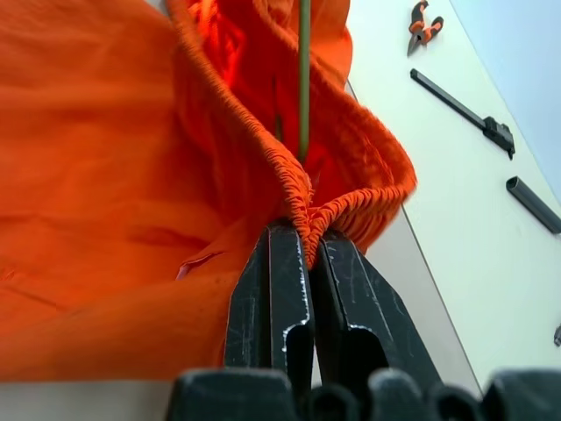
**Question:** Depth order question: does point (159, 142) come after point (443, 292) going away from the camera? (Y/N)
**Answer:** N

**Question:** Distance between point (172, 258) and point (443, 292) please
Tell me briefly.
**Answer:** I get 27.7 centimeters.

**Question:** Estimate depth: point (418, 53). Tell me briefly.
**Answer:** Maybe 53.3 centimeters.

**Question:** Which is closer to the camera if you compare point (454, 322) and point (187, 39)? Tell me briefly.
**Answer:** Pretty sure it's point (187, 39).

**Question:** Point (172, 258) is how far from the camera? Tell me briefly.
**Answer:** It's 18.7 centimeters away.

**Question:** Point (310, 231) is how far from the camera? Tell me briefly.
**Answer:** I'd say 8.2 centimeters.

